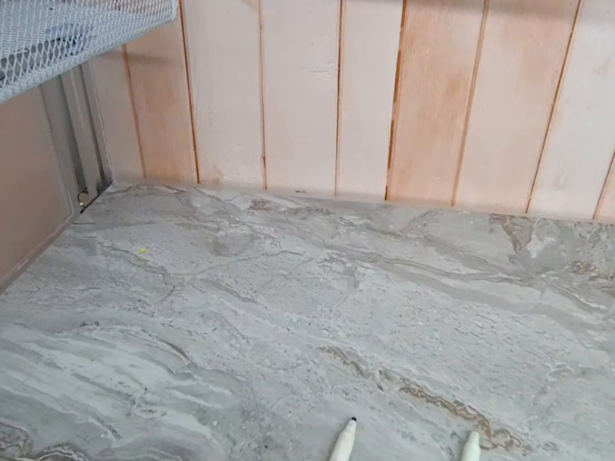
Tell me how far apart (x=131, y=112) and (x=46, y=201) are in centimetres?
10.5

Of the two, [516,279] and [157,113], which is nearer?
[516,279]

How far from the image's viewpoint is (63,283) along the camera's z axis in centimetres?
35.4

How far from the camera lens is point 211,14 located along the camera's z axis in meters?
0.448

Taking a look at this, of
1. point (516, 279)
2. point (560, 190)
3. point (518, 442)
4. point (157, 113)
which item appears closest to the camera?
point (518, 442)

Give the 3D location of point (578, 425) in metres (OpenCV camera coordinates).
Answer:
(0.141, 0.095, 0.249)

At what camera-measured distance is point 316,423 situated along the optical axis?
25.4 cm

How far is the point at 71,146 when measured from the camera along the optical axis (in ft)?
1.574

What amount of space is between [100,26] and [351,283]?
0.708 ft

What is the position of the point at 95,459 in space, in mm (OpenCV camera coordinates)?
(-97, 100, 240)

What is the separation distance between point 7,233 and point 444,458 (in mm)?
374

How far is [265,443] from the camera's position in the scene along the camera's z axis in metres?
0.245

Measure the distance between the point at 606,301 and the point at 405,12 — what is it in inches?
10.30

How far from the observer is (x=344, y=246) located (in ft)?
1.278

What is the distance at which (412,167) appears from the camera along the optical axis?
0.474 m

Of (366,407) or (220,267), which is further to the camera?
(220,267)

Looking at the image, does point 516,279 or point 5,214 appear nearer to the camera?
point 516,279

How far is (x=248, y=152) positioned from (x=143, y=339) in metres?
0.231

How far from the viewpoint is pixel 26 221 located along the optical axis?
0.448 meters

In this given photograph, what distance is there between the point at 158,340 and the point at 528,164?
34.4cm

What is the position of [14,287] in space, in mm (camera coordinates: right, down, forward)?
(-189, 36, 349)

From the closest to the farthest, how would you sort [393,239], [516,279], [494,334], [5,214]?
[494,334], [516,279], [393,239], [5,214]

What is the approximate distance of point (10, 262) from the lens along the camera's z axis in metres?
0.430
